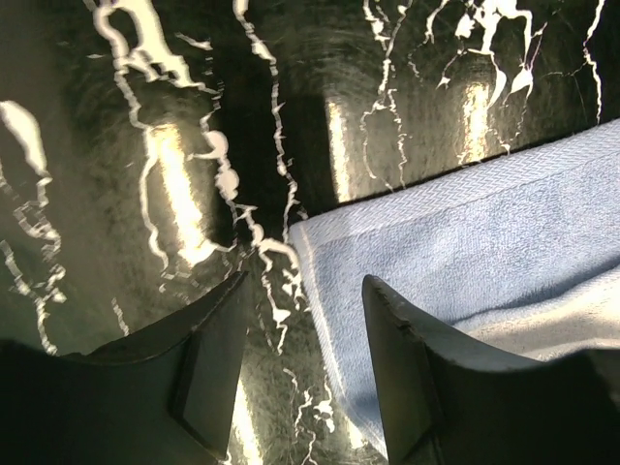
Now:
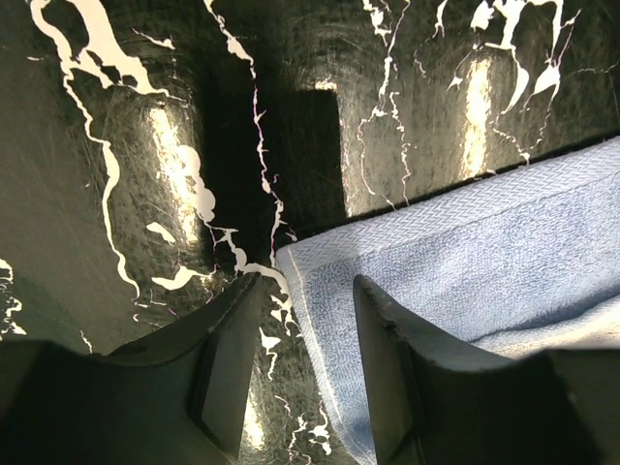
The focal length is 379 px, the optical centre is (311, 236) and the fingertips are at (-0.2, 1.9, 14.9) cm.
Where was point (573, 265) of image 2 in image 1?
[553, 247]
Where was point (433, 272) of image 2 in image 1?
[427, 250]
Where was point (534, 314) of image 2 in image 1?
[520, 293]
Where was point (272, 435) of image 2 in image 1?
[280, 410]
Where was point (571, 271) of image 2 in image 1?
[551, 252]
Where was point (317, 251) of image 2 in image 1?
[325, 228]
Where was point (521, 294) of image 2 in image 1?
[507, 274]
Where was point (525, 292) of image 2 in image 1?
[511, 271]
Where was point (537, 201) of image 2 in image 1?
[517, 187]
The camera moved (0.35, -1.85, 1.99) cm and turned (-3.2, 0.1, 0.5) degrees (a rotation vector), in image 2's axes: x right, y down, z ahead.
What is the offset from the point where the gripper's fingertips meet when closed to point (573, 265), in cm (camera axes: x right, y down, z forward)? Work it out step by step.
Match in image 1: (553, 247)
Lens distortion: small
Corrected for the turn = (553, 247) rotated by (3.2, -0.1, -0.5) degrees = (552, 224)
Shift in y = 224 - 265 = -41 px
Pixels from centre = 224 - 236 = -12 px
Depth = (focal length * move down - pixels from centre * move ahead) / shift = (379 * (-1.85) - (-12) * 1.99) / (-41) = (-701.15 - (-23.88)) / (-41) = -677.27 / (-41) = 16.5 cm
Right of the camera ≈ 11.6 cm
Down from the camera ≈ 1.3 cm
Offset = (right, down, depth) - fingertips = (11.6, 1.3, 16.5) - (-0.2, 1.9, 14.9) = (11.8, -0.6, 1.6) cm
Would closing now pinch that exact spot? no
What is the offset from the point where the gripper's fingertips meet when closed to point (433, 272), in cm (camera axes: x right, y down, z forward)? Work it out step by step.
Match in image 1: (427, 250)
Lens distortion: small
Corrected for the turn = (427, 250) rotated by (3.2, -0.1, -0.5) degrees = (426, 228)
Shift in y = 228 - 272 = -44 px
Pixels from centre = 228 - 236 = -8 px
Depth = (focal length * move down - pixels from centre * move ahead) / shift = (379 * (-1.85) - (-8) * 1.99) / (-44) = (-701.15 - (-15.92)) / (-44) = -685.23 / (-44) = 15.6 cm
Right of the camera = (x - centre x) * depth / focal length = (433 - 311) * 15.6 / 379 = 5.0 cm
Down from the camera = (y - centre y) * depth / focal length = (272 - 236) * 15.6 / 379 = 1.5 cm
Offset = (right, down, depth) - fingertips = (5.0, 1.5, 15.6) - (-0.2, 1.9, 14.9) = (5.2, -0.4, 0.7) cm
Would closing now pinch that exact spot? no
